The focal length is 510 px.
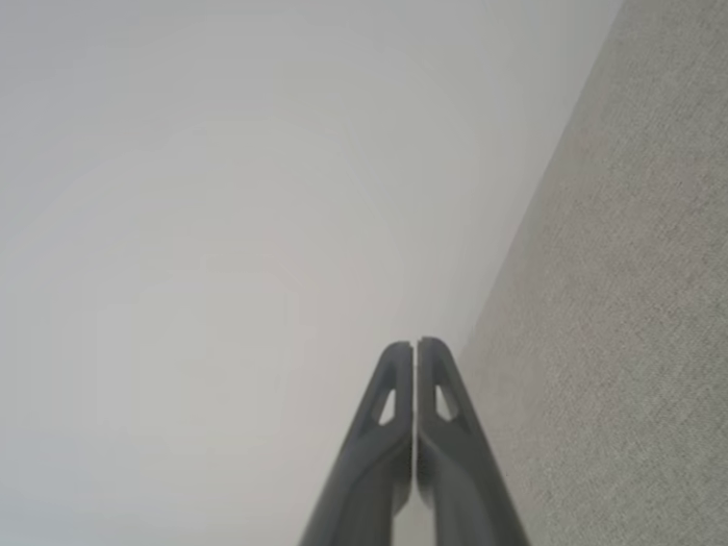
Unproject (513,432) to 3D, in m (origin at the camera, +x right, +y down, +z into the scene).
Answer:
(0.096, 0.101, 0.321)

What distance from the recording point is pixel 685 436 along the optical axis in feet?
0.594

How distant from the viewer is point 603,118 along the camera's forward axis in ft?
0.988

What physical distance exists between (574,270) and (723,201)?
0.358 feet

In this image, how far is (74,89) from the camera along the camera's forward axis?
0.473 metres

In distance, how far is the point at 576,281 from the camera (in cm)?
28.6

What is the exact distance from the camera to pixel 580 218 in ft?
0.983

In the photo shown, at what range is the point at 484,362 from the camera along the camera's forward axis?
405 mm

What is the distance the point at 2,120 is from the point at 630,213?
1.746ft

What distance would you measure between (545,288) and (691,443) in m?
0.157

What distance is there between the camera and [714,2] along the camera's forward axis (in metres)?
0.216

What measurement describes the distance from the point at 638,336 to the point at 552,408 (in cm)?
7.9

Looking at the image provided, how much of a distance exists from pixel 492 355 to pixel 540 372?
89 mm

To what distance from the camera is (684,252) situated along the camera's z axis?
0.200 meters

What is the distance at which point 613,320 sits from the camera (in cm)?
23.9

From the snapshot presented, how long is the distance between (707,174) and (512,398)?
0.191m

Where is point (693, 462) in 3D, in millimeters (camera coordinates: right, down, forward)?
(119, 69, 176)

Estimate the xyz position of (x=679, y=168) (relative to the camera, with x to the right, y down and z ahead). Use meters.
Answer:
(0.140, -0.047, 0.215)
